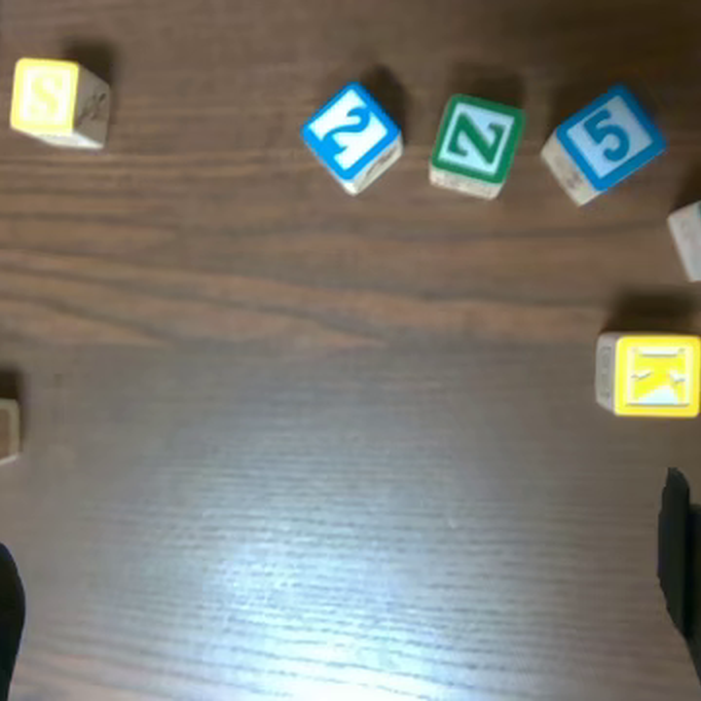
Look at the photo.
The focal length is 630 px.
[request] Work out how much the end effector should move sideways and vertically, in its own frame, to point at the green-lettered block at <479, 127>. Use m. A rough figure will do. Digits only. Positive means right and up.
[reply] 0.06, 0.05
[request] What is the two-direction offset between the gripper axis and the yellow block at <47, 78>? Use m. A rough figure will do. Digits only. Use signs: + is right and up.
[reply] -0.12, 0.06
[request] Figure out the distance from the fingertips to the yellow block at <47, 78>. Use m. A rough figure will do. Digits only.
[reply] 0.26
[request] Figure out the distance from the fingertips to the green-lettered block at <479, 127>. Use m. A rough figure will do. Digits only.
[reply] 0.20
